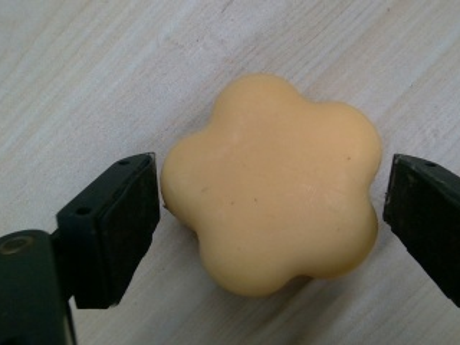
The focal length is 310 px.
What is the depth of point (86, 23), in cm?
12.0
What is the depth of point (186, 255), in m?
0.115
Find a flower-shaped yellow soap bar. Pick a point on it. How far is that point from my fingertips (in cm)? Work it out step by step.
Where the fingertips would meet: pixel (281, 178), depth: about 11.2 cm
Flower-shaped yellow soap bar: pixel (266, 178), depth: about 8.3 cm
Ahead = object depth - fingertip depth = 8.3 - 11.2 = -2.9 cm
Right of the fingertips: about -0.6 cm
Down from the fingertips: about 0.0 cm
Distance = sqrt(ahead^2 + right^2 + down^2) = sqrt((-2.9)^2 + (-0.6)^2 + 0.0^2) = 3.0 cm
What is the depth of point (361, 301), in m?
0.114
